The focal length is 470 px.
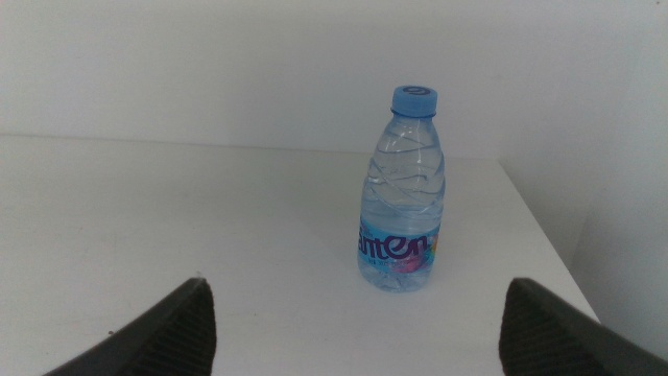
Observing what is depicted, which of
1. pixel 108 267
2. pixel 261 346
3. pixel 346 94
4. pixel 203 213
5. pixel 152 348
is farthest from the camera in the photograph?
pixel 346 94

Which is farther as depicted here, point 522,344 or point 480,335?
point 480,335

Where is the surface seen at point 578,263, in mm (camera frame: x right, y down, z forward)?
(361, 111, 699)

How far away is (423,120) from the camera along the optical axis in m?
0.340

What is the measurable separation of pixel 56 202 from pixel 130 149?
0.145 m

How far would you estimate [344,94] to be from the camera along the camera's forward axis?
61.2 cm

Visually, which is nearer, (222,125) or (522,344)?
(522,344)

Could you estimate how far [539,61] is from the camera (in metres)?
0.582

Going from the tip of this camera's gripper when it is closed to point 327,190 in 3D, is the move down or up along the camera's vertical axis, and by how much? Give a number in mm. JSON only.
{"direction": "up", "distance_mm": 28}

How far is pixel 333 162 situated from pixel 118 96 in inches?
11.59

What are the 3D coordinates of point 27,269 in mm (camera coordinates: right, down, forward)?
(-259, 69, 401)

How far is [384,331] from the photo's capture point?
14.35 inches

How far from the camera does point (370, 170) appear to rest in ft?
1.219

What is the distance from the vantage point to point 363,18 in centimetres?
56.3

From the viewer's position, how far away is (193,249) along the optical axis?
1.449ft

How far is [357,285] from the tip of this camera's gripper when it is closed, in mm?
296

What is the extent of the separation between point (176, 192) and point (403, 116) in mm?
303

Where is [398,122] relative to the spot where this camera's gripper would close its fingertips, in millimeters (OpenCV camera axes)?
(40, -79, 227)

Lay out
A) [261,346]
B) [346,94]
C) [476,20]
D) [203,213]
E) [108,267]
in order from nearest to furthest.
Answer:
1. [261,346]
2. [108,267]
3. [203,213]
4. [476,20]
5. [346,94]

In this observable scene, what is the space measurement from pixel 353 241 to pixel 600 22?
1.295 ft

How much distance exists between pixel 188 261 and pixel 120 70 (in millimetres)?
313

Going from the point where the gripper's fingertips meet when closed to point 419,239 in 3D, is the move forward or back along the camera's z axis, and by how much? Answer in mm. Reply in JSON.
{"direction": "forward", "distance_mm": 250}

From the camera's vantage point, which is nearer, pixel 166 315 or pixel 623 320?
pixel 166 315

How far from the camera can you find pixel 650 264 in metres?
0.523

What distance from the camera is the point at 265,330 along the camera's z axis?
1.178 feet

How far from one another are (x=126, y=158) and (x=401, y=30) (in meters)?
0.376

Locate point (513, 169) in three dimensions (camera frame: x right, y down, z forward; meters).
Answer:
(0.249, -0.025, 0.659)
